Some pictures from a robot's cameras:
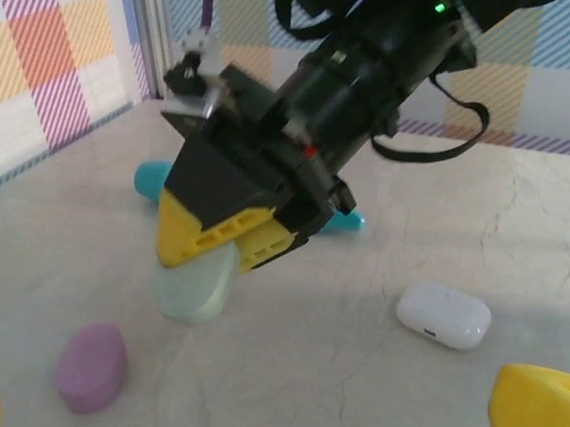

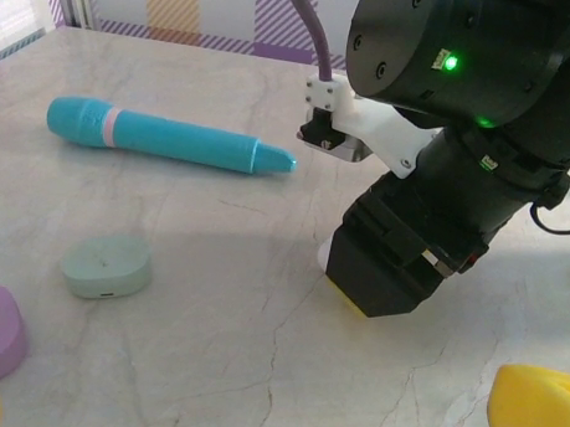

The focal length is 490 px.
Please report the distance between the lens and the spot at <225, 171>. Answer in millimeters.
440
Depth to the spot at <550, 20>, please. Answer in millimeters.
178
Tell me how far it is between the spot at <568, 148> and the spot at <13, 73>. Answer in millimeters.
593
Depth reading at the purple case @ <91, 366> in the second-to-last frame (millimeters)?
304
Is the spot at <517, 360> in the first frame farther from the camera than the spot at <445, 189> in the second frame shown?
yes
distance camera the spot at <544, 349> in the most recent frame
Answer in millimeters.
320
